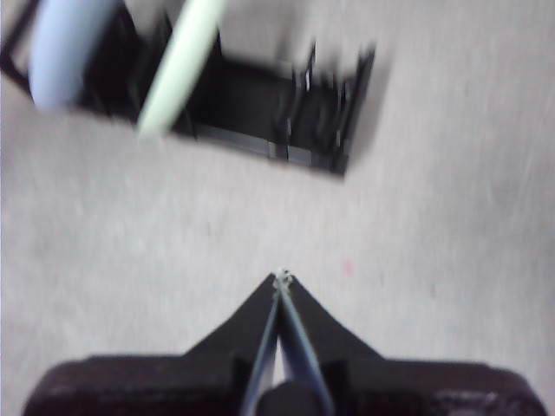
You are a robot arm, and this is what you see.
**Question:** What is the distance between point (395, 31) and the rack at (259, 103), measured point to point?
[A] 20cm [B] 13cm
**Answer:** [A]

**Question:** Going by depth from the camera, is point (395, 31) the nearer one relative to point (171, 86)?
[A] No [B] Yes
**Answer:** [A]

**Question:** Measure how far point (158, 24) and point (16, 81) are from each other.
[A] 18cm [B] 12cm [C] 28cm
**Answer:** [A]

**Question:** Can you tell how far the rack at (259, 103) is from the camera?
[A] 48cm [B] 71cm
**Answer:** [A]

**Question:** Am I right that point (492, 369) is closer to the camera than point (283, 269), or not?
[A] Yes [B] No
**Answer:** [A]

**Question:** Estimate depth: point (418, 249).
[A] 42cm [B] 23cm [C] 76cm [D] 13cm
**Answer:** [A]

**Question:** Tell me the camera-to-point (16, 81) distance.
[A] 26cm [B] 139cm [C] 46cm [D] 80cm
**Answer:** [C]

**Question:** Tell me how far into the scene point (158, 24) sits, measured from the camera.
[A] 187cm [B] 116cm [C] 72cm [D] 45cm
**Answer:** [D]

